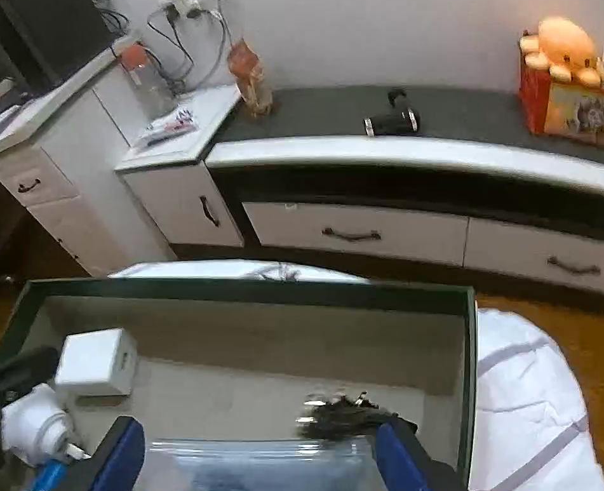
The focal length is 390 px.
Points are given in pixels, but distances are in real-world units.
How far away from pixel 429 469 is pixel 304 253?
1.070 meters

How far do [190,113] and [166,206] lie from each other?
289 millimetres

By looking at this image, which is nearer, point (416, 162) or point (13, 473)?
point (13, 473)

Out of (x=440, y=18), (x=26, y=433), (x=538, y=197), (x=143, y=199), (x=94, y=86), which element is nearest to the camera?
(x=26, y=433)

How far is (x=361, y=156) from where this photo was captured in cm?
83.2

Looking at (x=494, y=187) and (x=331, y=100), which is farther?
(x=331, y=100)

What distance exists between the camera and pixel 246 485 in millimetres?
124

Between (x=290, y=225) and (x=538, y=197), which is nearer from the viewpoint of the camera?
(x=538, y=197)

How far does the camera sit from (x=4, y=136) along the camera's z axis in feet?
2.557

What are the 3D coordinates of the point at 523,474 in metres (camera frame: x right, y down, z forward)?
(0.108, 0.098, 0.139)

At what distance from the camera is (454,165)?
76.6 centimetres

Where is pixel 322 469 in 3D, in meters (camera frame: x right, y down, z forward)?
(0.009, 0.076, 0.119)

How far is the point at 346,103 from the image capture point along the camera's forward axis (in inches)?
39.52

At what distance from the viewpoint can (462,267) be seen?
0.974m

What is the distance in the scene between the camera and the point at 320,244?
1.099m

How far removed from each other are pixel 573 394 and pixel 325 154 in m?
0.757

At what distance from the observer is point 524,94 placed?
831 millimetres

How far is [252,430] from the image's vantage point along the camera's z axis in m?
0.183

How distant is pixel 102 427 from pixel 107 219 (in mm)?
959

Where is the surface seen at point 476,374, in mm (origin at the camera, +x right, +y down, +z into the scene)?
(66, 44, 129)

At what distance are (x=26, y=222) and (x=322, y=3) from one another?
6.720 feet

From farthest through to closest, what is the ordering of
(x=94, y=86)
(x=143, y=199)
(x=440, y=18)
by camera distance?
(x=143, y=199)
(x=94, y=86)
(x=440, y=18)

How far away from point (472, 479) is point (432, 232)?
826 millimetres
